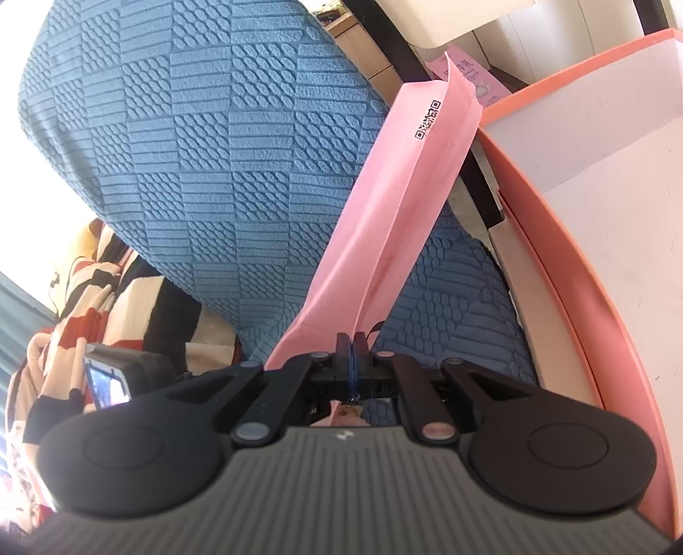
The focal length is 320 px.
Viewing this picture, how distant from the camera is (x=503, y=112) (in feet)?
0.70

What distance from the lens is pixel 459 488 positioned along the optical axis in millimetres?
41

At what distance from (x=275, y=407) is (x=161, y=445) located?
0.03 m

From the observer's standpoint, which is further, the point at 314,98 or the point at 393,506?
the point at 314,98

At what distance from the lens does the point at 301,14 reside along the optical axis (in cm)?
20.2

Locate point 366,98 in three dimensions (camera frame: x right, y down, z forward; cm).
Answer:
(1.5, -15.6, 24.8)

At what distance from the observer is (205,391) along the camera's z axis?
0.07 metres

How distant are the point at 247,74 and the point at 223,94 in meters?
0.03

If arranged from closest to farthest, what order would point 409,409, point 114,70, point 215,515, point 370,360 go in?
1. point 215,515
2. point 409,409
3. point 370,360
4. point 114,70

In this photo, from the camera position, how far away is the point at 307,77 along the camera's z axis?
0.775 feet

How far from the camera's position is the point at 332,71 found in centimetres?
23.3

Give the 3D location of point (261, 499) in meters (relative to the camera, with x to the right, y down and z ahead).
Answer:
(-0.014, 0.035, 0.039)

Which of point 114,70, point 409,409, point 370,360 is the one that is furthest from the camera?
point 114,70

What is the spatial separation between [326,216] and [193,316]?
0.26m

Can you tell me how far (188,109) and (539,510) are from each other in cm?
35.3

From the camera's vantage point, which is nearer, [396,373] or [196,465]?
[196,465]

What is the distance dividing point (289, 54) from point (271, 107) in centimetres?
5.3

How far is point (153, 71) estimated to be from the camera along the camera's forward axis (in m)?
0.22

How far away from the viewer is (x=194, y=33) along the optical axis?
20.3 cm

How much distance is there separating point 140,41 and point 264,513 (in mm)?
370

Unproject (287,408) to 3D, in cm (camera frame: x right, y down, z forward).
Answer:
(-1.4, 3.0, 6.6)

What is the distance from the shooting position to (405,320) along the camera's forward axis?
0.984 feet

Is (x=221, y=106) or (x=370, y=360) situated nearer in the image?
(x=370, y=360)
